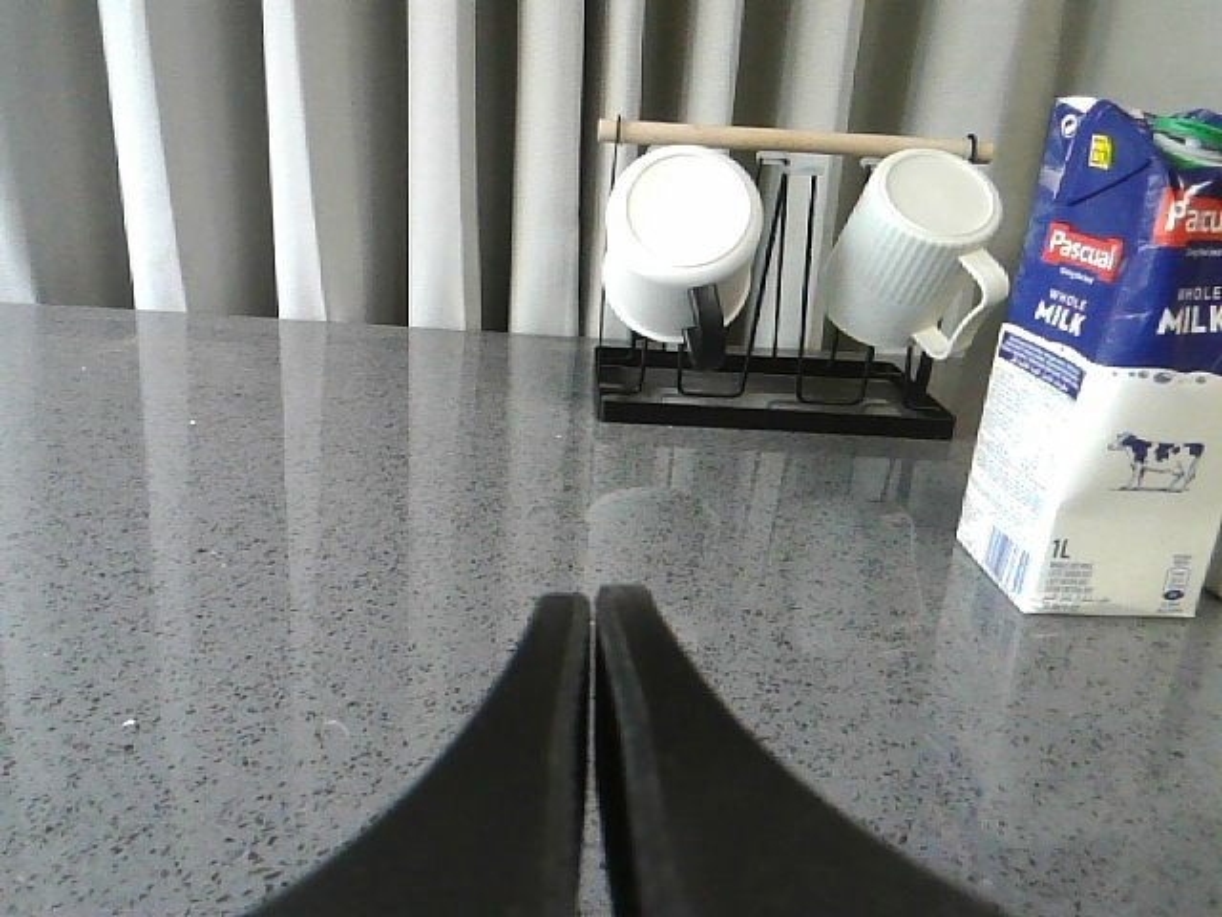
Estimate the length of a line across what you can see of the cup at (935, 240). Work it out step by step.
Real span ≈ 11.5 cm
Endpoints: (879, 347), (973, 169)
Span in the image = sqrt((973 - 879)^2 + (347 - 169)^2) = 201 px
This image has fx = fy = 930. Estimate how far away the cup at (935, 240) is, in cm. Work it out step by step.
Depth = focal length * real span / span in the image = 930 * 11.5 / 201 = 53.2 cm
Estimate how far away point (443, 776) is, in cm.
7.3
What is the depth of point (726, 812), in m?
0.069
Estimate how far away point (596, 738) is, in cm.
10.2
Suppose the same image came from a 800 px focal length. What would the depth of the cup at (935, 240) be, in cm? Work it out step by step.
Depth = focal length * real span / span in the image = 800 * 11.5 / 201 = 45.8 cm
